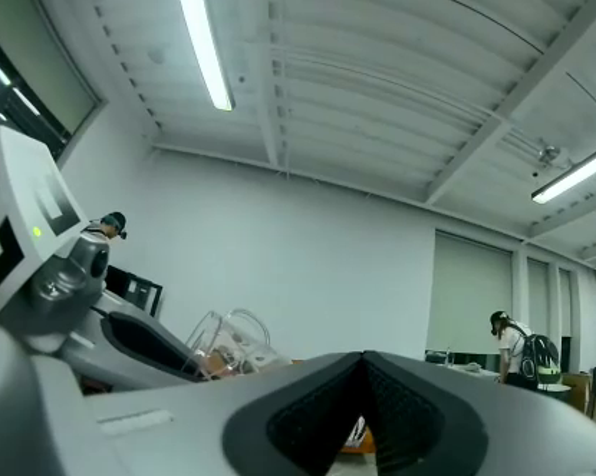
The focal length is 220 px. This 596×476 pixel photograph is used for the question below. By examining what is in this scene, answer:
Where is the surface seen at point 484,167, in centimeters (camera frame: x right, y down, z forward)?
(182.8, -76.6, 159.9)

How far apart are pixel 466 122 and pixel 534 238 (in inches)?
87.75

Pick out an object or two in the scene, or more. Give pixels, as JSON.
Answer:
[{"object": "mug", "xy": [229, 336]}]

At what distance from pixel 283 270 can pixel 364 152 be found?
1.528 m

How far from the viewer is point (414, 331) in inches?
77.39

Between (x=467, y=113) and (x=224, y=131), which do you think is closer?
(x=467, y=113)

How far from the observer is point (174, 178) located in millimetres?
2909

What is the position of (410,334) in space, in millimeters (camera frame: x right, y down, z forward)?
(1143, 1053, 1960)

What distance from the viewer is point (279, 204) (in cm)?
263.3

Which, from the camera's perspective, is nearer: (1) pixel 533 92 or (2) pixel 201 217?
(1) pixel 533 92

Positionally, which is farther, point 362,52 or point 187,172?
point 187,172

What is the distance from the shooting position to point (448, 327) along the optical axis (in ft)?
6.736

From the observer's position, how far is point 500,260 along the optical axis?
223.3 centimetres

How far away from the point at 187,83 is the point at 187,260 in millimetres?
1873

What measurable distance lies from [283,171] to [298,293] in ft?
4.778

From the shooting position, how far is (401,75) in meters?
1.253

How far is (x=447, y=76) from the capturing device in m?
1.090

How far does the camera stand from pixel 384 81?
4.476 ft
